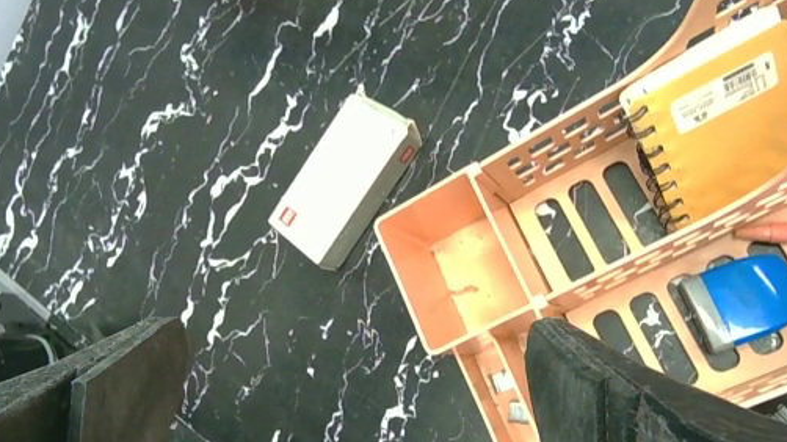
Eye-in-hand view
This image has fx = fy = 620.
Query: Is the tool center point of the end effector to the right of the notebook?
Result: no
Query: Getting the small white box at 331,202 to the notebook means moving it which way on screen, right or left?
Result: right
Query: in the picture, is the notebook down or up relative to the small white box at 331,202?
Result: up
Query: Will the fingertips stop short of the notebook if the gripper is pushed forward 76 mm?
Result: yes
